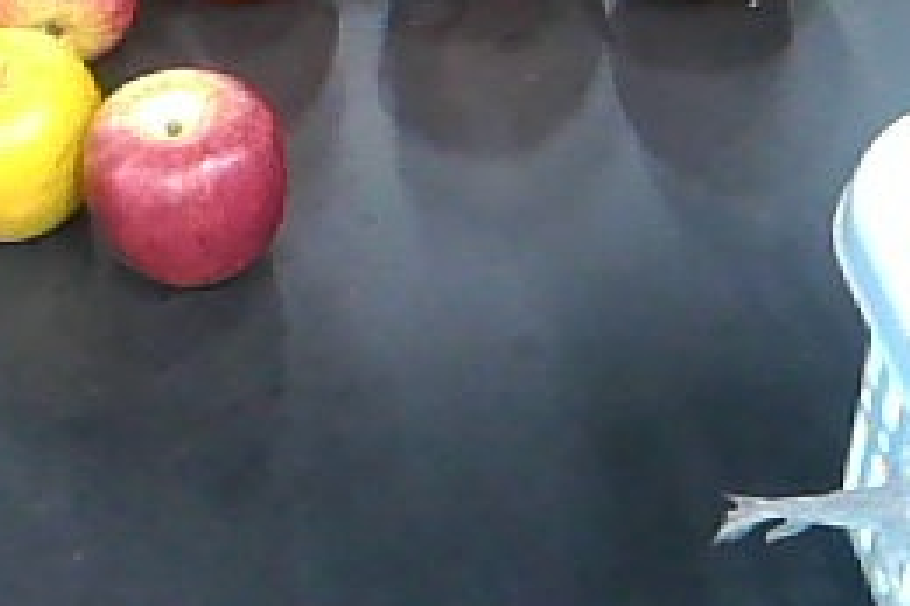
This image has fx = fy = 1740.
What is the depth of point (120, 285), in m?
0.657
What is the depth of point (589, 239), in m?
0.653
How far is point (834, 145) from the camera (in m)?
0.672
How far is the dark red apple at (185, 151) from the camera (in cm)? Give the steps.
Real span ≈ 7.8 cm
Edges: (185, 68), (185, 285)
Span in pixels = 285 - 68 = 217 px
Depth = focal length * real span / span in pixels = 1740 * 7.8 / 217 = 62.5 cm
